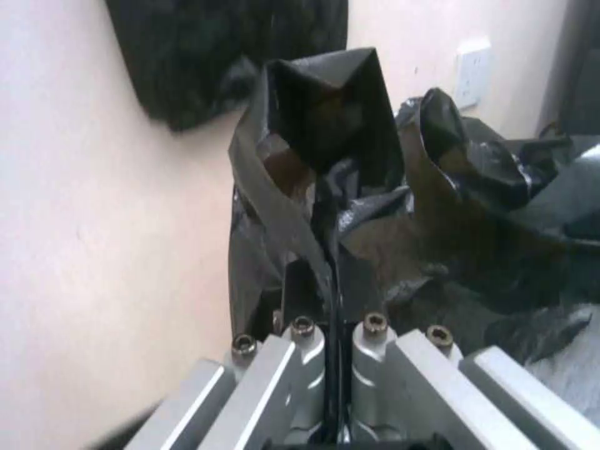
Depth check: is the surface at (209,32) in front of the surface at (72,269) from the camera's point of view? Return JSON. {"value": true}
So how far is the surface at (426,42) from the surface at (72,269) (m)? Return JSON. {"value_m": 0.603}
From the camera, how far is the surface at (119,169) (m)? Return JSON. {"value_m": 0.372}
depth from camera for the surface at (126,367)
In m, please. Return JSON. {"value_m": 0.480}
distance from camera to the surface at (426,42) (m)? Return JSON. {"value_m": 0.533}
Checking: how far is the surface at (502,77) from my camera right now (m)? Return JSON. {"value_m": 0.675}
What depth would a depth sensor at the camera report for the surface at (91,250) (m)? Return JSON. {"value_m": 0.391}
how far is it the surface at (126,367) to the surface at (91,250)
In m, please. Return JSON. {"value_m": 0.169}
